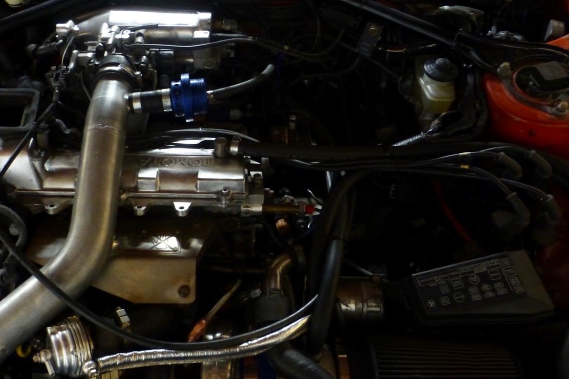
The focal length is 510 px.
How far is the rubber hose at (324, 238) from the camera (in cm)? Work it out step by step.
Edge pixels: (360, 170), (306, 298)
True size ≈ 20.9 cm
Size in pixels = √((360 − 306)² + (298 − 170)²) = 139 px
Distance = focal length × true size / size in pixels = 510 × 20.9 / 139 = 76.7 cm
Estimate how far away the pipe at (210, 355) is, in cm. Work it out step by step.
Edge pixels: (85, 374), (304, 331)
True size ≈ 32.1 cm
Size in pixels = √((304 − 85)² + (374 − 331)²) = 223 px
Distance = focal length × true size / size in pixels = 510 × 32.1 / 223 = 73.4 cm
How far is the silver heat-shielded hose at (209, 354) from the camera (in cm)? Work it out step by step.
Edge pixels: (83, 372), (304, 330)
True size ≈ 32.3 cm
Size in pixels = √((304 − 83)² + (372 − 330)²) = 225 px
Distance = focal length × true size / size in pixels = 510 × 32.3 / 225 = 73.2 cm
